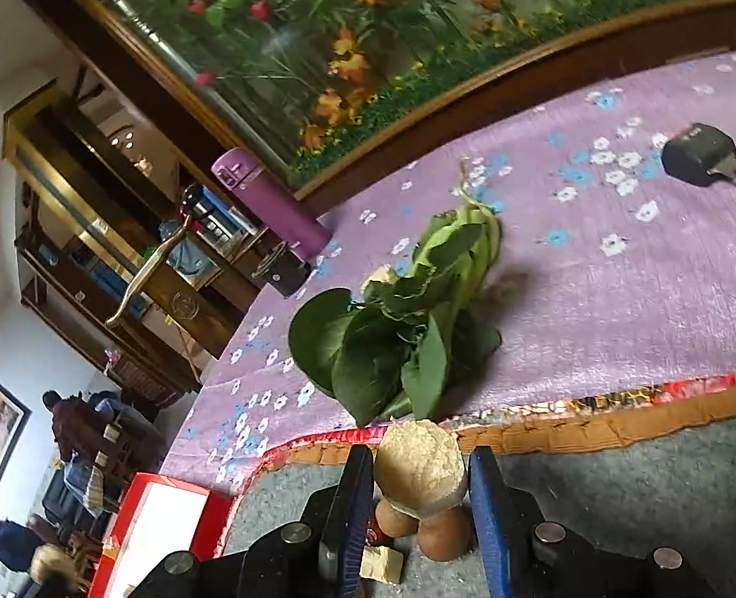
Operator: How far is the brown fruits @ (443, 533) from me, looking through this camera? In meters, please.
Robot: 0.142 meters
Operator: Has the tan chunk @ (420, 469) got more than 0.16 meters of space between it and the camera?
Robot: no
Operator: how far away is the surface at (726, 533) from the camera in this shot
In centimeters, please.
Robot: 7.3 centimeters
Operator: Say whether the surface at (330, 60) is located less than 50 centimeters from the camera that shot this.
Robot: no
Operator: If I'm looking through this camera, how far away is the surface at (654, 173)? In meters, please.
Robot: 0.234 meters
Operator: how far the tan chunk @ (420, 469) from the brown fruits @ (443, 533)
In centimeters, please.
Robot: 5.7 centimeters
